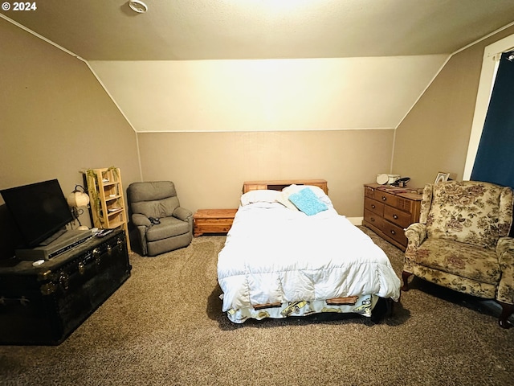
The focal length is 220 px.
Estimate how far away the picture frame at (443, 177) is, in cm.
282.4
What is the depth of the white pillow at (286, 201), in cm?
308.2
